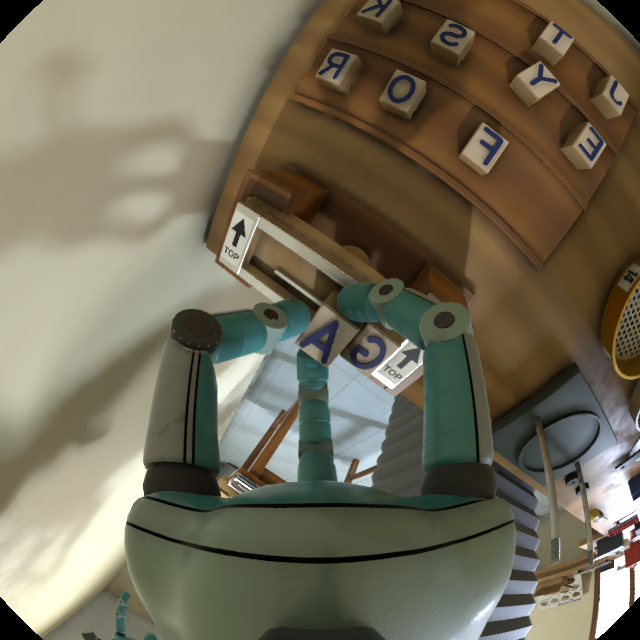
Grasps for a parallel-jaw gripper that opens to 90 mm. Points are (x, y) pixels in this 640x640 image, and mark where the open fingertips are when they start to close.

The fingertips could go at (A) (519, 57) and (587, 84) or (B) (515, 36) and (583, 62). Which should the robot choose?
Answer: B

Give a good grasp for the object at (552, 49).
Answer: [[526, 28], [572, 65]]

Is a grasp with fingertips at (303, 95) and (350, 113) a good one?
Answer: No

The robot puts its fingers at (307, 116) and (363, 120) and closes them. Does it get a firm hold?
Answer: No

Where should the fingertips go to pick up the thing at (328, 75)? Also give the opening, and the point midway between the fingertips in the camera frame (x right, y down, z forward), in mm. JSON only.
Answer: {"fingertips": [[309, 79], [377, 61]], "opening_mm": 57, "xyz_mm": [17, -195, 129]}

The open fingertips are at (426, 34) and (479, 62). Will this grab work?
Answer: Yes

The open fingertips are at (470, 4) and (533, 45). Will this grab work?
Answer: No

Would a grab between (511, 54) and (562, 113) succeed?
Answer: Yes

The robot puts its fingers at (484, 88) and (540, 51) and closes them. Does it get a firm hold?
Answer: No

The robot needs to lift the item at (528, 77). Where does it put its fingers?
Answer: [[510, 64], [550, 110]]

